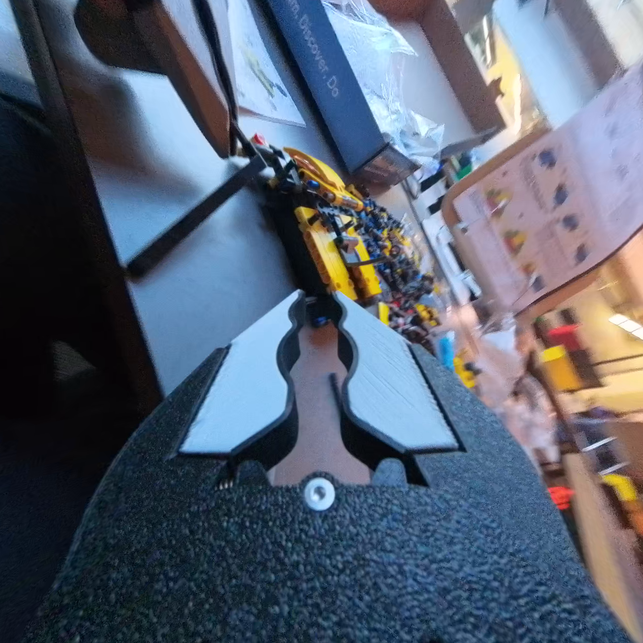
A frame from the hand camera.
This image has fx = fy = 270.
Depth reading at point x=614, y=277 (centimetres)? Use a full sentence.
In camera coordinates, point x=614, y=277 has a depth of 499.8 cm.
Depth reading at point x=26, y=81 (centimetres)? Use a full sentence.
In camera coordinates, point x=26, y=81 has a depth of 70.6 cm.
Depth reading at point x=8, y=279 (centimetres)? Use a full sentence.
In camera coordinates, point x=8, y=279 has a depth of 17.0 cm.
